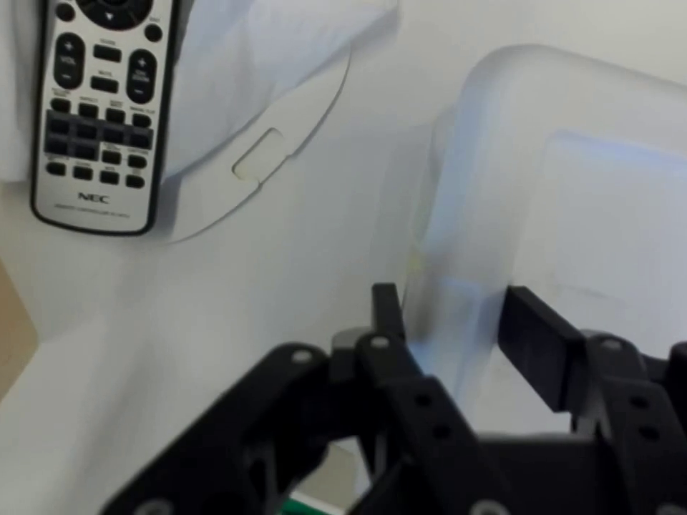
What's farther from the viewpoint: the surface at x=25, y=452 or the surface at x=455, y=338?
surface at x=25, y=452
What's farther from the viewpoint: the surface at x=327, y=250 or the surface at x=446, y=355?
surface at x=327, y=250
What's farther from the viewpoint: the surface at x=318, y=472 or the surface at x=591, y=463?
surface at x=318, y=472
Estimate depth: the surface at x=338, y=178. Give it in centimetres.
27.5
